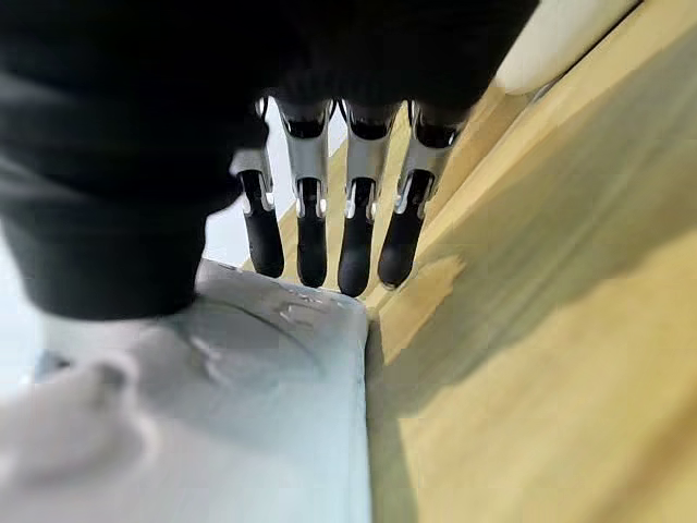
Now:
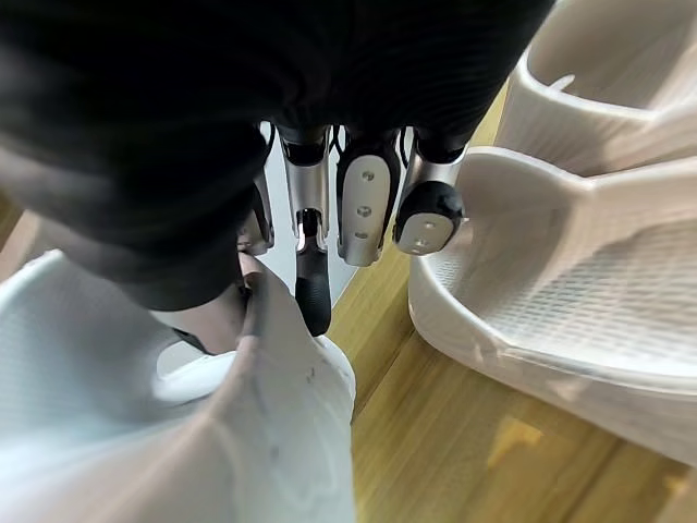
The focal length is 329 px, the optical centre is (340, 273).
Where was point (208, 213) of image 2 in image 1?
on the gripper
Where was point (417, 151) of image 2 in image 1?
on the gripper
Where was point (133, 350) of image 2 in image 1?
out of view
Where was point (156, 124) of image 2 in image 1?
on the gripper
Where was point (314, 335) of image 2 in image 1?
on the gripper
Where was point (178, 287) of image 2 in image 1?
on the gripper
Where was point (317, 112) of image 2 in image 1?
on the gripper
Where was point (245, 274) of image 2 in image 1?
on the gripper
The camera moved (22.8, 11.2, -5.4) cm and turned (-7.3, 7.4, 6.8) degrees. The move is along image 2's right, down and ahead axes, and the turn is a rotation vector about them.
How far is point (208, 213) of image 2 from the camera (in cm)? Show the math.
Match in image 1: it moves with the camera, so can't triangulate
Estimated depth ≈ 5.5 cm
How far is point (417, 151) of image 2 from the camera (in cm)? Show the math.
Match in image 1: it moves with the camera, so can't triangulate
Estimated depth ≈ 9.1 cm
